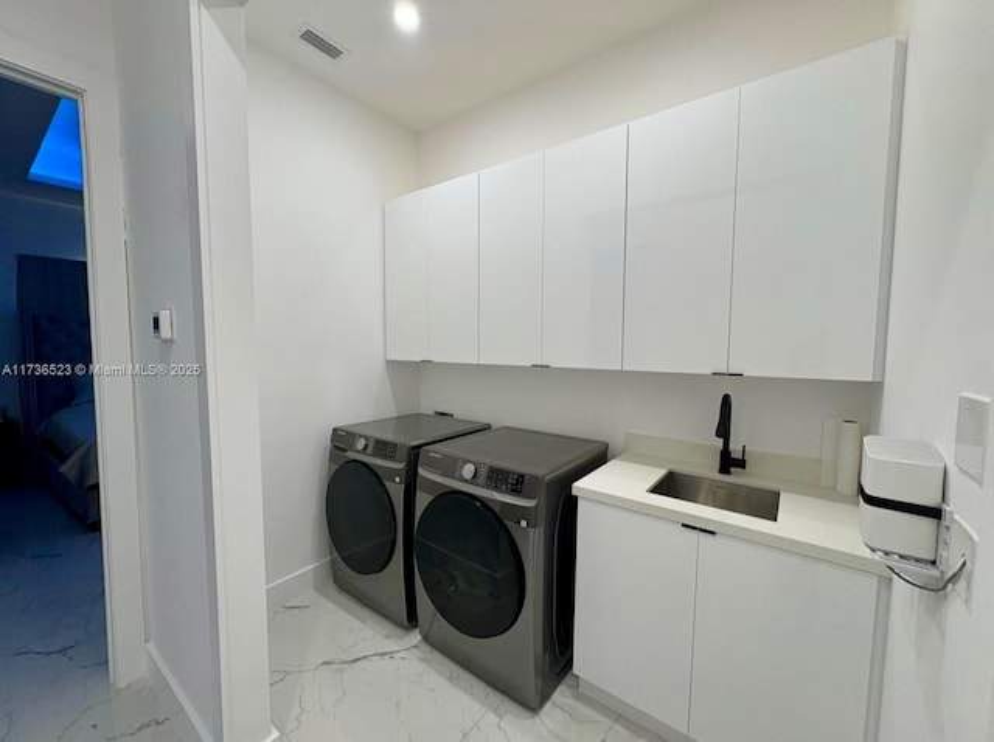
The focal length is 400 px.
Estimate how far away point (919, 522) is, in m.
0.73
